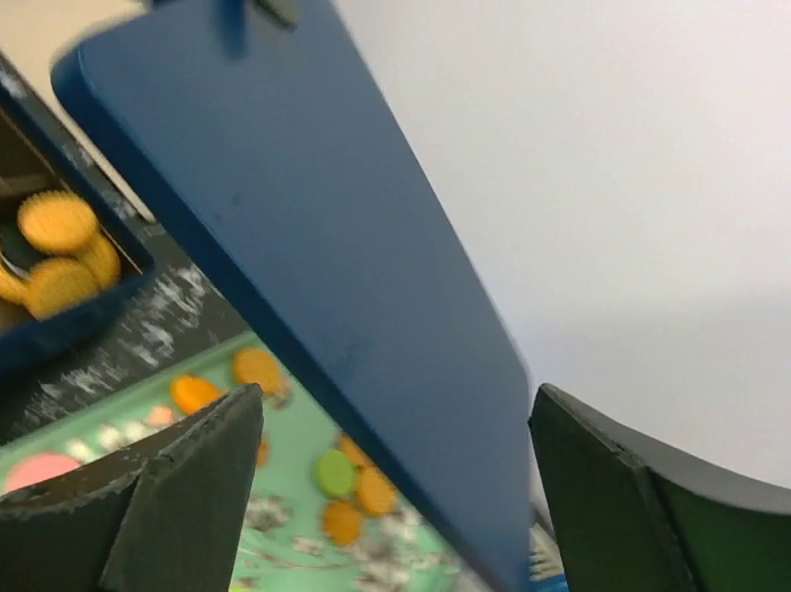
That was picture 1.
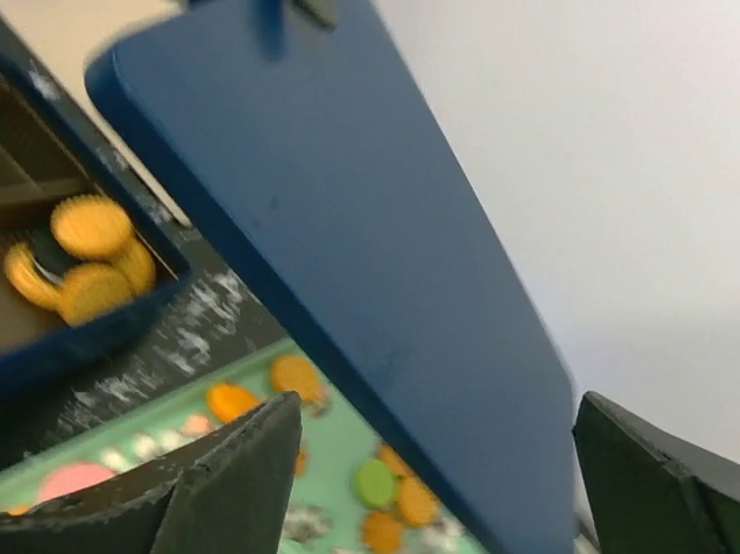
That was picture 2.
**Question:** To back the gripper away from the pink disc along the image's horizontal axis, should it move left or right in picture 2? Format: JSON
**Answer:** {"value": "right"}

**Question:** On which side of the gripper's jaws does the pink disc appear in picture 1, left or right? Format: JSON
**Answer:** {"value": "left"}

